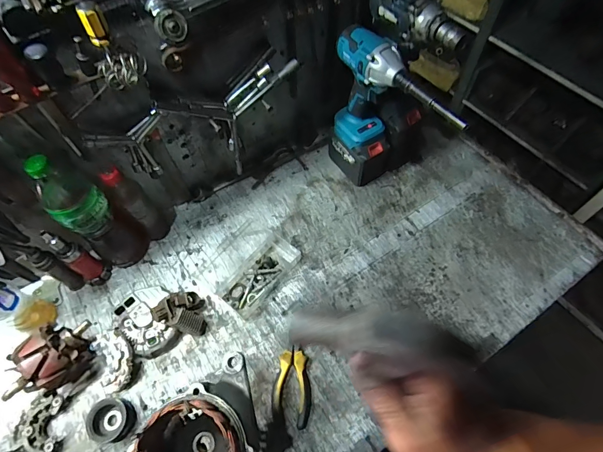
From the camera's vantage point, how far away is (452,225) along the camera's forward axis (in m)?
0.713

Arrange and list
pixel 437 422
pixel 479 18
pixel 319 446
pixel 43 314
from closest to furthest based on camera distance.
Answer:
pixel 437 422 → pixel 319 446 → pixel 43 314 → pixel 479 18

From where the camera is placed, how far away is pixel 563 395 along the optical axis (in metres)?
1.555

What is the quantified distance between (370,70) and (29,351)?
66.2 centimetres

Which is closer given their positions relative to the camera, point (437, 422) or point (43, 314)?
point (437, 422)

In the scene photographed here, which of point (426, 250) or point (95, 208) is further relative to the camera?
point (426, 250)

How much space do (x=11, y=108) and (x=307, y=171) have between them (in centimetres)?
51.4

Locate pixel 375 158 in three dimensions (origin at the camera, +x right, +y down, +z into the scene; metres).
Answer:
(0.148, -0.136, 0.721)

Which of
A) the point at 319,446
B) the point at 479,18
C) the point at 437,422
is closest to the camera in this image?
the point at 437,422

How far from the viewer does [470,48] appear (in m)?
1.426

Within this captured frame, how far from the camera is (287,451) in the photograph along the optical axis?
20.99 inches

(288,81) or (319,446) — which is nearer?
(319,446)

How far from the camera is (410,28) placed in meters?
0.531

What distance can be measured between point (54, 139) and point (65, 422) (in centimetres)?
43.7

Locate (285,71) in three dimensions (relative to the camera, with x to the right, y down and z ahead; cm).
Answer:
(-2.4, -23.6, 54.6)

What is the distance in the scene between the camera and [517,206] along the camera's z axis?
2.404 ft

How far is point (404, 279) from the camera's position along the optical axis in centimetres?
66.2

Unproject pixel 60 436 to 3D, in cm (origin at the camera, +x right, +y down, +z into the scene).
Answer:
(-37.3, 32.5, 55.4)

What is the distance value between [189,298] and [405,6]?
57.5 cm

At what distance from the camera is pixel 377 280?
2.175 ft

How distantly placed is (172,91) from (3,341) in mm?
529

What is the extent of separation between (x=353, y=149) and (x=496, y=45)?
1060mm

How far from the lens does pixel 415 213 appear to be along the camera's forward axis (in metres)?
0.732
